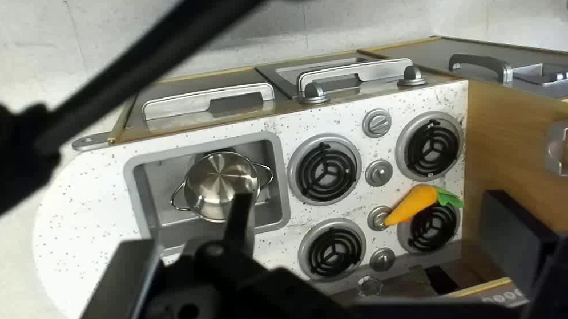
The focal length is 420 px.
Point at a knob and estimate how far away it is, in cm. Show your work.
Pixel: (378, 119)
Edges: (363, 123), (391, 123)
Span in pixels = 391 - 363 = 28 px
Actual span ≈ 5.2 cm
Depth = focal length · actual span / span in pixels = 420 · 5.2 / 28 = 78.0 cm
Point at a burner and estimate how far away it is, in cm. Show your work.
Pixel: (325, 160)
Edges: (288, 170), (358, 170)
Span in pixels = 358 - 288 = 70 px
Actual span ≈ 13.0 cm
Depth = focal length · actual span / span in pixels = 420 · 13.0 / 70 = 78.0 cm
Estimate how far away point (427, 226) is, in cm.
83.6
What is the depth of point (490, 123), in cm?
72.9
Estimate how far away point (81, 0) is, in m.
1.063
